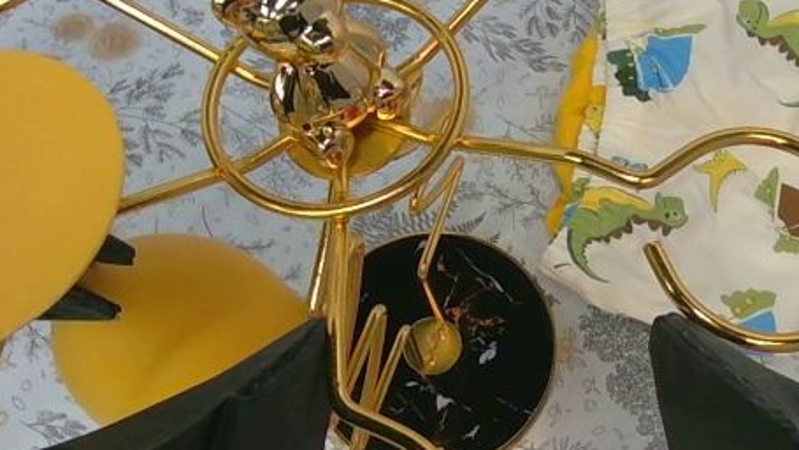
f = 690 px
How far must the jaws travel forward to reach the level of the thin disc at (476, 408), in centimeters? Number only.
10.4
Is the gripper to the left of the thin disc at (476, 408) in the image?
No.
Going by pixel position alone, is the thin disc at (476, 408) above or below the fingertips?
Below.
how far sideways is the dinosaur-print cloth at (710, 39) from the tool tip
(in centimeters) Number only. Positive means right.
14.4
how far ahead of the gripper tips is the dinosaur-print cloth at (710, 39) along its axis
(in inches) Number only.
12.8
